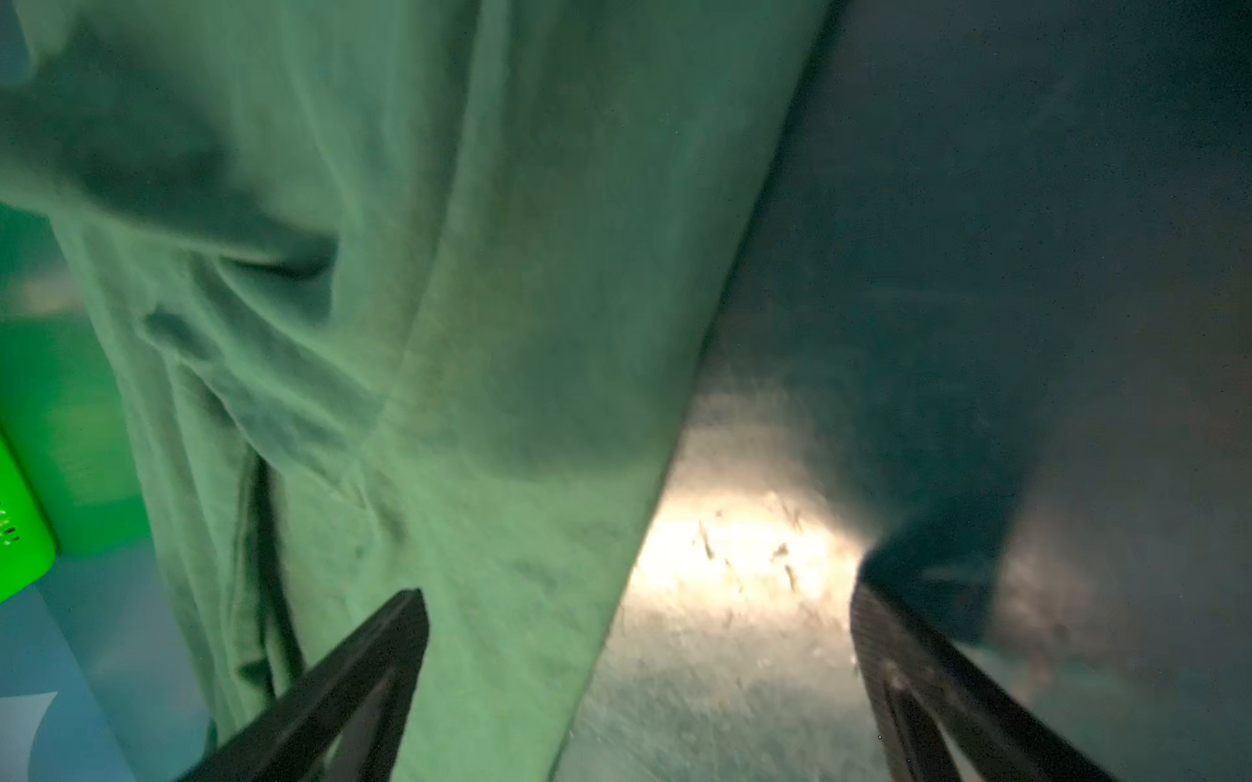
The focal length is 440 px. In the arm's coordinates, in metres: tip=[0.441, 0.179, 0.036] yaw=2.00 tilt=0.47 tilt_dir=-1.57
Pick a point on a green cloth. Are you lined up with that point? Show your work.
Green cloth: pixel (402, 216)
Where the gripper would land: (660, 550)
Offset right in the picture ≈ -0.063 m
Offset up in the picture ≈ 0.078 m
Picture right, in the arm's axes = (cos(yaw), sin(yaw)) = (cos(2.00), sin(2.00)) = (-0.416, 0.909)
Picture up, in the arm's axes = (-sin(yaw), cos(yaw)) = (-0.909, -0.416)
Move = offset right × picture right + offset up × picture up = -0.063 × (-0.416, 0.909) + 0.078 × (-0.909, -0.416) = (-0.045, -0.090) m
New position = tip + move = (0.441, 0.179) + (-0.045, -0.090) = (0.396, 0.089) m
Distance to move = √((-0.045)² + (-0.090)²) = 0.101 m
Lined up (within 0.02 m)? 0.101 ≥ 0.02, so no
